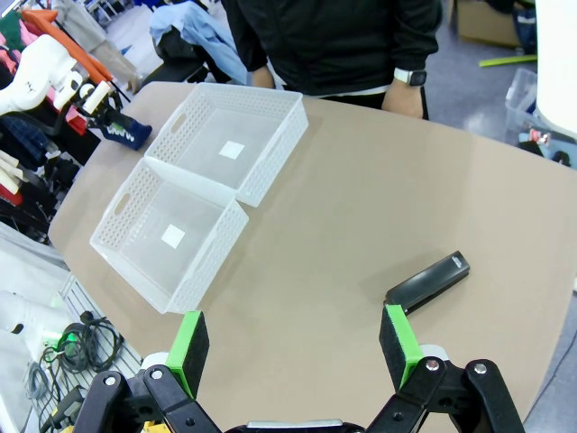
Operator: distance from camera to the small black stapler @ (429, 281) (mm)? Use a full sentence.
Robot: The range from the camera to the small black stapler @ (429, 281) is 364 mm.
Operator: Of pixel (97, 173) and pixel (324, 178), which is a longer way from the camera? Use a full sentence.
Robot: Given pixel (97, 173) and pixel (324, 178), the farther one from the lens is pixel (97, 173).
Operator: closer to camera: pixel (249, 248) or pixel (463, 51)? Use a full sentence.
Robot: Looking at pixel (249, 248) and pixel (463, 51), what sits nearer the lens is pixel (249, 248).
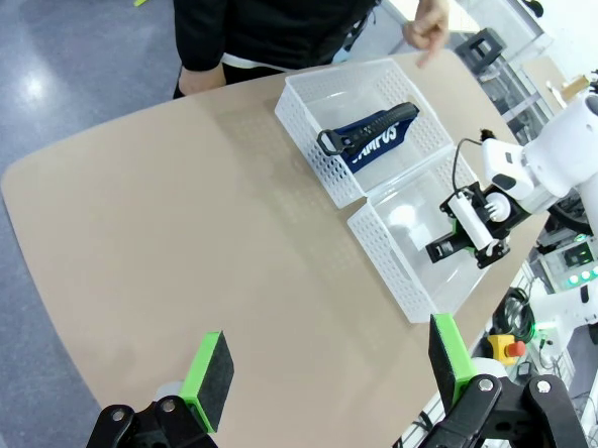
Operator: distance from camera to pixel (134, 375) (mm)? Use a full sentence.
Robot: The range from the camera to pixel (134, 375) is 354 mm.
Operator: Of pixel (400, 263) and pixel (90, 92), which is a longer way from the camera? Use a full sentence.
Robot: Given pixel (400, 263) and pixel (90, 92), the farther one from the lens is pixel (90, 92).
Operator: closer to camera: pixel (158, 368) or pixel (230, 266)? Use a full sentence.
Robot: Looking at pixel (158, 368) and pixel (230, 266), what sits nearer the lens is pixel (158, 368).
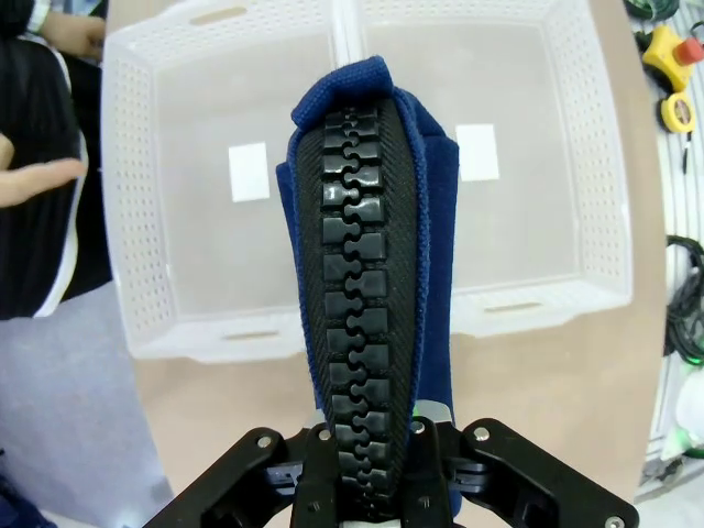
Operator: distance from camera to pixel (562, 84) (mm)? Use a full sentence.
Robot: The range from the camera to pixel (562, 84) is 319 mm.
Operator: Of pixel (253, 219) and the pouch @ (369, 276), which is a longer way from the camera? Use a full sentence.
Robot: Given pixel (253, 219) and the pouch @ (369, 276), the farther one from the lens is pixel (253, 219).
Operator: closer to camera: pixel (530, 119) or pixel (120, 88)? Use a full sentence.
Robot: Looking at pixel (530, 119) and pixel (120, 88), what sits nearer the lens is pixel (120, 88).
